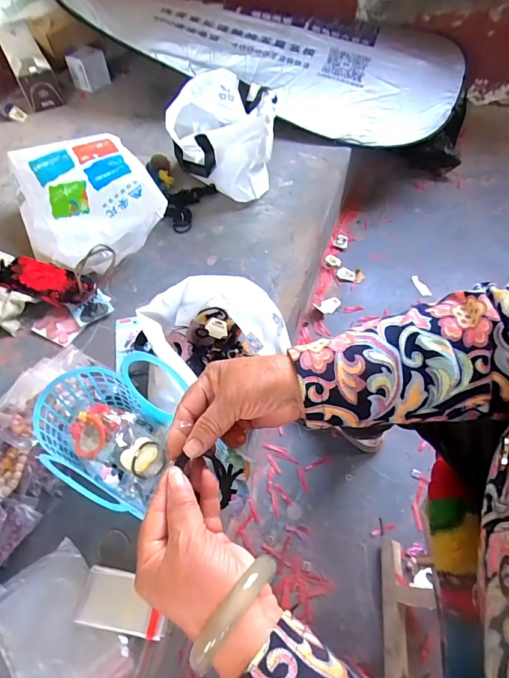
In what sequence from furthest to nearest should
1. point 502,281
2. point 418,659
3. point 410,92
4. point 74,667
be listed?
point 410,92 → point 502,281 → point 418,659 → point 74,667

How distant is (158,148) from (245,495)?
1.14 meters

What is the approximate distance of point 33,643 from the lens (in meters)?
0.49

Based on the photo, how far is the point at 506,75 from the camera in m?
1.54

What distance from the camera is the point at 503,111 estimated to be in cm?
158.3

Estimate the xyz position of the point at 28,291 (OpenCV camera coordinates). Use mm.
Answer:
(-461, -97, 777)

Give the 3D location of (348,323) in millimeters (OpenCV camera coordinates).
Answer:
(251, -40, 1021)

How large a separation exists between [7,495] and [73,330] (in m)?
0.33

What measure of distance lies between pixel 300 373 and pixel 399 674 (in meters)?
0.60

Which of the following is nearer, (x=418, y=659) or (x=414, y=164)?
(x=418, y=659)

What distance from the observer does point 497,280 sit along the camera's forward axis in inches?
43.37

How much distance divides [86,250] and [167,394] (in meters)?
0.42

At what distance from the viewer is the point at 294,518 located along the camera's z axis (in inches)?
29.45

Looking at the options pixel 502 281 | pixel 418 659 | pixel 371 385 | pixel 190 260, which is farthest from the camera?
pixel 502 281

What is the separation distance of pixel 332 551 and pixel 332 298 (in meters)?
0.61

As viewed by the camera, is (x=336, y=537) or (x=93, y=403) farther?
(x=336, y=537)

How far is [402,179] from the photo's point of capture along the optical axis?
1.35m

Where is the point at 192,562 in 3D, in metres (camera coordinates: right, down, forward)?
(-0.038, 0.138, 0.236)

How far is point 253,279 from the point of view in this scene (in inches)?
33.43

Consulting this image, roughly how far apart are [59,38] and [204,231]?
39.96 inches

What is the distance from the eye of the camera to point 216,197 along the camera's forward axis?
1.02m

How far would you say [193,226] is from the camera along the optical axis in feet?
3.13
